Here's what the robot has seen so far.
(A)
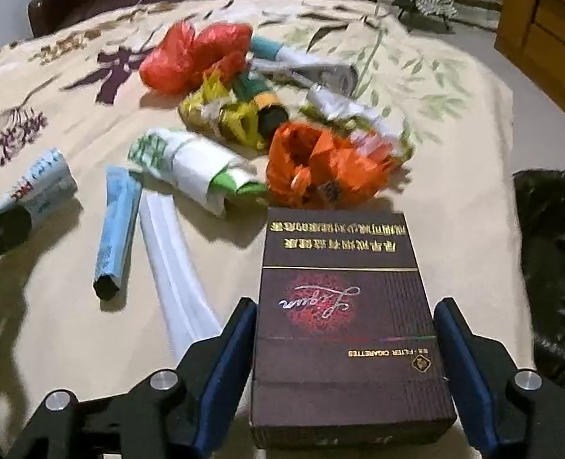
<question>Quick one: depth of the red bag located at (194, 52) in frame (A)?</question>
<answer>25.3 centimeters</answer>
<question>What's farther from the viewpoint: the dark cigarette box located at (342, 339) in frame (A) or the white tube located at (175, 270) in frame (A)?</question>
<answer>The white tube</answer>
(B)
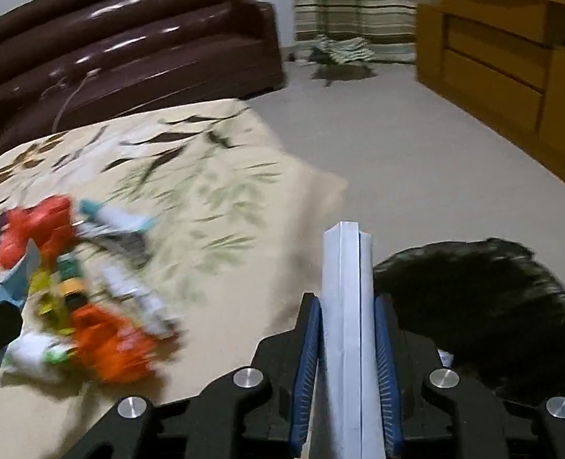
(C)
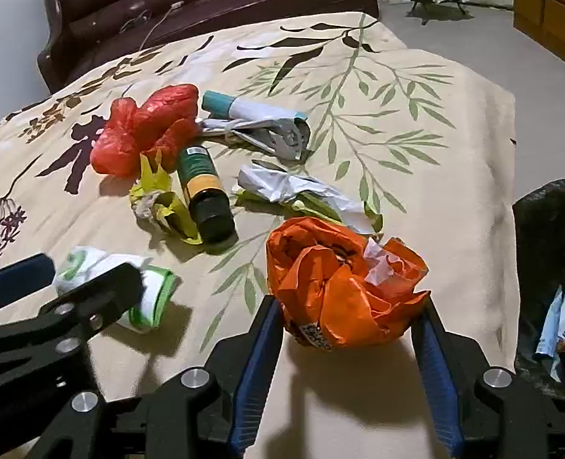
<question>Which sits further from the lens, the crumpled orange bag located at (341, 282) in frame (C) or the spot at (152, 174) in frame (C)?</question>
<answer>The spot at (152, 174) in frame (C)</answer>
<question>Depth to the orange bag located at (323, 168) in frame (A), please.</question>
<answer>15.9 centimeters</answer>
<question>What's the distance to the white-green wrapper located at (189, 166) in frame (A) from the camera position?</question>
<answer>17.6 centimeters</answer>
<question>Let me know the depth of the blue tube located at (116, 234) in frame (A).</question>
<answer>16.5 centimeters</answer>
